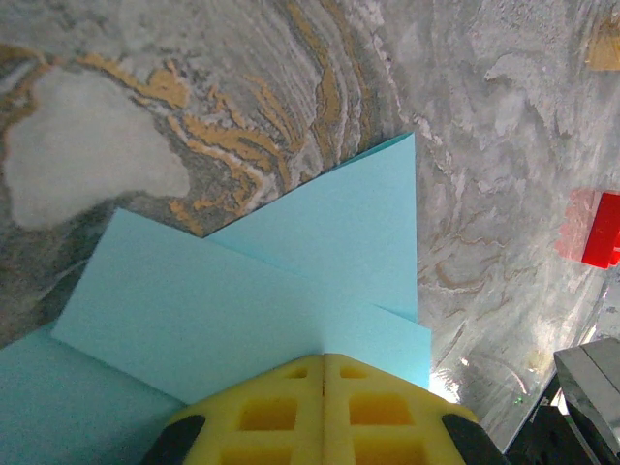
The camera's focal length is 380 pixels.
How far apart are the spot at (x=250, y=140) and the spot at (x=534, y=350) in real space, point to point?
From the spot at (x=250, y=140) to the spot at (x=534, y=350) it is 0.314 metres.

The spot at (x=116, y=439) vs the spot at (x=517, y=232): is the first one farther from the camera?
No.

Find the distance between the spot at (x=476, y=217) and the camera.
From the lens, the spot at (x=476, y=217) is about 0.138 metres away.

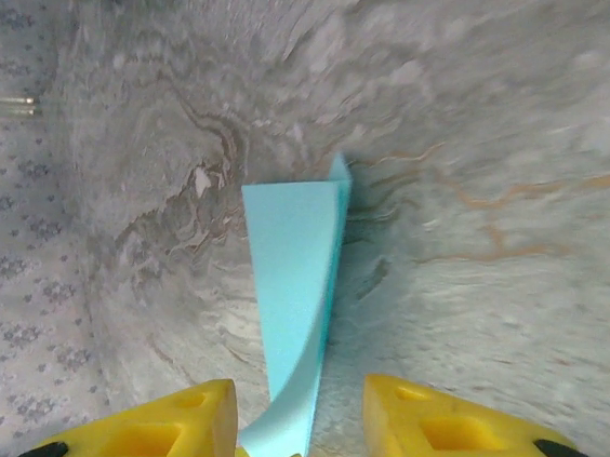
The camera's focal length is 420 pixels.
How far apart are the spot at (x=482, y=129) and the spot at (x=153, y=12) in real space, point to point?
From the spot at (x=482, y=129) to the spot at (x=153, y=12) it is 0.260 metres.

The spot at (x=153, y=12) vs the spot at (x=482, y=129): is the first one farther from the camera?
Yes.

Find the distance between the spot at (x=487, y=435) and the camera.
From the lens, the spot at (x=487, y=435) is about 0.067 metres away.

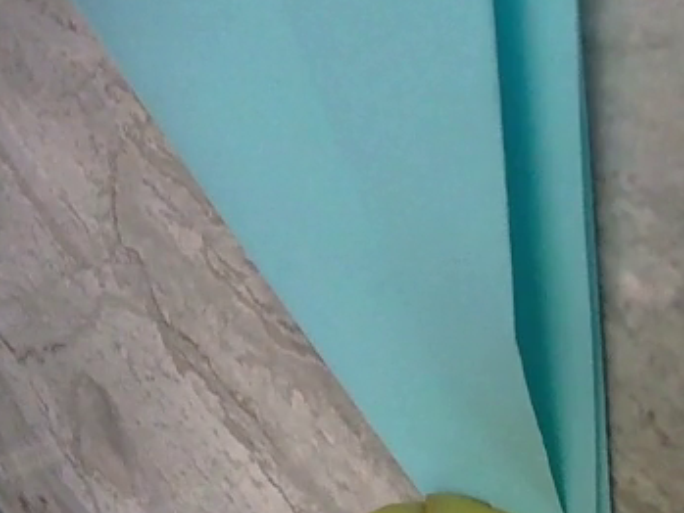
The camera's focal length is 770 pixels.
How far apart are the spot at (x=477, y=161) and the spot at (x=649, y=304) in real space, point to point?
From the spot at (x=477, y=161) to the spot at (x=649, y=304) it is 0.021 metres.

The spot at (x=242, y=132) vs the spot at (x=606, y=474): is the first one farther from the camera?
Yes.

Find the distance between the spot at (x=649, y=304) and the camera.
From the lens, the spot at (x=649, y=304) is about 0.064 metres away.

